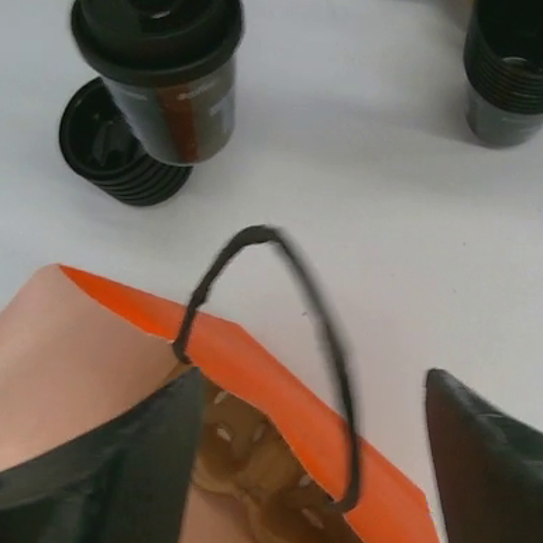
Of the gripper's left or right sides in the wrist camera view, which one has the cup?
left
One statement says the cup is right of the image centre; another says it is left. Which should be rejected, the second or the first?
the first
